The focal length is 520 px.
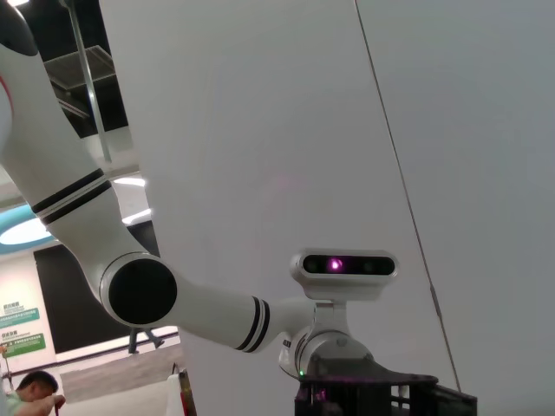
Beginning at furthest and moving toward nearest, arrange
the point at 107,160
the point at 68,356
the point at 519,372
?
the point at 68,356
the point at 107,160
the point at 519,372

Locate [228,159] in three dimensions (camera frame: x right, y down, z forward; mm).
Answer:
(-80, -73, 768)

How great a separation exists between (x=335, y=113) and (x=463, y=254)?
0.265 m

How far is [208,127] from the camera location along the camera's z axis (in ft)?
2.538

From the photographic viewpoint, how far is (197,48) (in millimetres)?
778

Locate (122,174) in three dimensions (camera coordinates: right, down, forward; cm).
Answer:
(-108.0, -23.4, 354.7)

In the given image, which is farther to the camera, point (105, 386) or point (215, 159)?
point (105, 386)

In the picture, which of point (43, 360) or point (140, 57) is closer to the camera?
point (140, 57)

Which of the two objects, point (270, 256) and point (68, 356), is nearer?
point (270, 256)

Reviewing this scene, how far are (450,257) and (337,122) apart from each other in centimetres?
24.6

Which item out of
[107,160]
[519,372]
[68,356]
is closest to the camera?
[519,372]

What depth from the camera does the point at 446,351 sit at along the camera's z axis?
0.723 m

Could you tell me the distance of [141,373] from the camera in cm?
385.4

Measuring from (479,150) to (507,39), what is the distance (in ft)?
0.517

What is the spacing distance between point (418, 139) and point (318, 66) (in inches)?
6.97

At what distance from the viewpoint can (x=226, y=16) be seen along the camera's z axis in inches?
30.47

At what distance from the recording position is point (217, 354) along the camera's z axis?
758 millimetres

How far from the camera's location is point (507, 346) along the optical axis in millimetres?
714

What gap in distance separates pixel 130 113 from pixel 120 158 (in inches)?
115.60

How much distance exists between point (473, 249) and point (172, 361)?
3530 mm

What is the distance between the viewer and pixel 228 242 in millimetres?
761

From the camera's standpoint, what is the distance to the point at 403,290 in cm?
73.2

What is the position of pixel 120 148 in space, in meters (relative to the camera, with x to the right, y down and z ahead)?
(-1.126, -0.423, 3.662)
